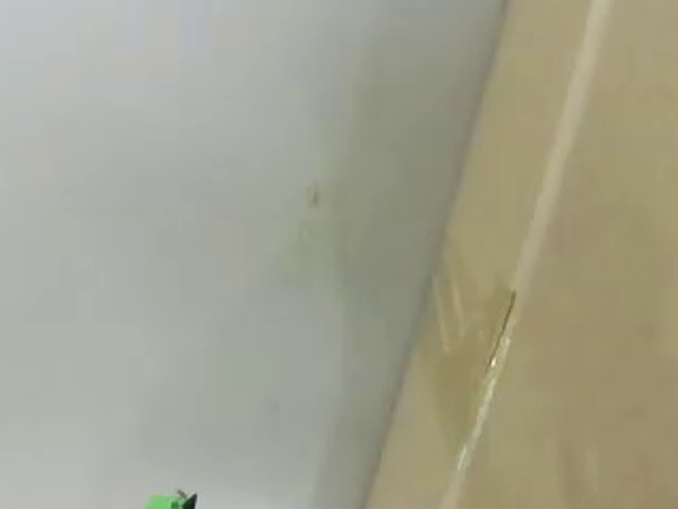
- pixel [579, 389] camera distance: 14.6 centimetres
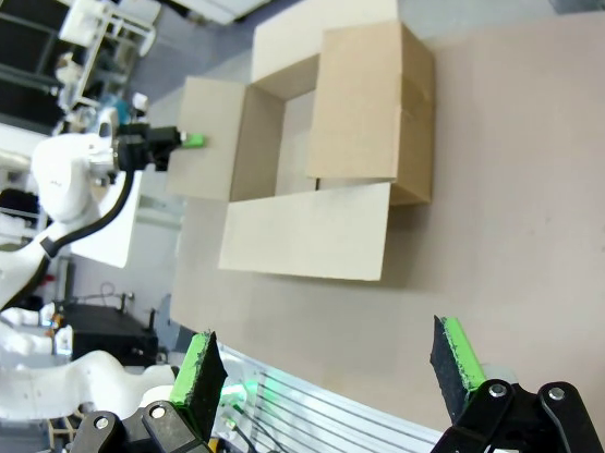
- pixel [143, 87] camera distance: 420.3 centimetres
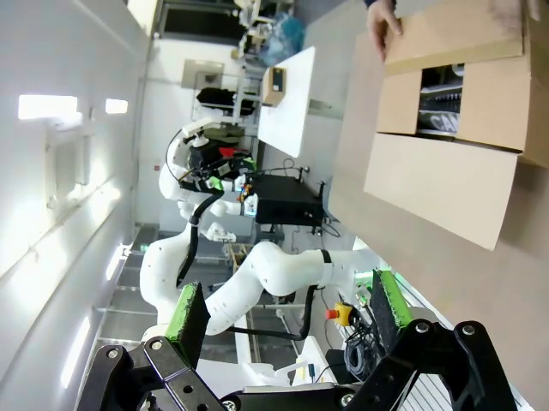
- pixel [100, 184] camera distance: 348.3 centimetres
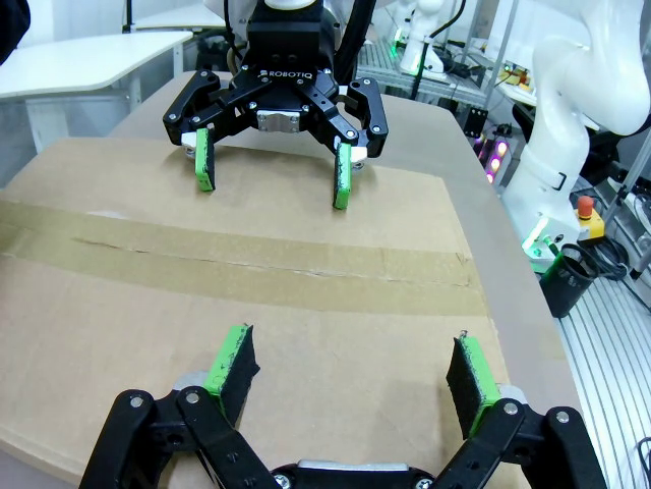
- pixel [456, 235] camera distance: 23.1 centimetres
